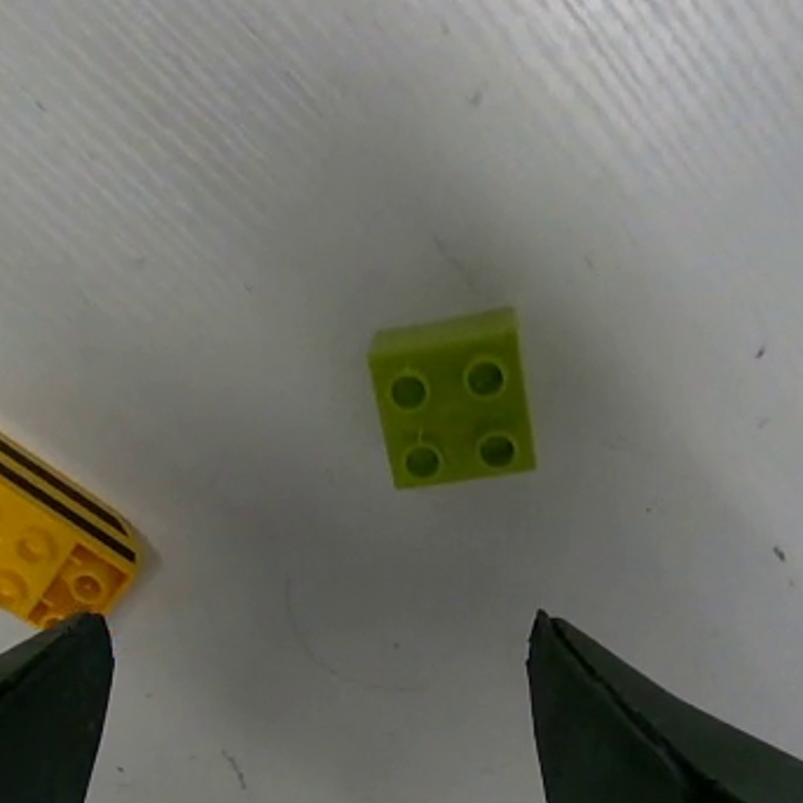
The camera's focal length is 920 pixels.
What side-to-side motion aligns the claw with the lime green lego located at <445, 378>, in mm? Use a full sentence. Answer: To line the gripper up with the lime green lego located at <445, 378>, it needs to move 24 mm to the right.
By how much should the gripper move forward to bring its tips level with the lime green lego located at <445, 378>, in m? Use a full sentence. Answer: For the fingertips to be even with the lime green lego located at <445, 378>, the arm must advance 0.064 m.
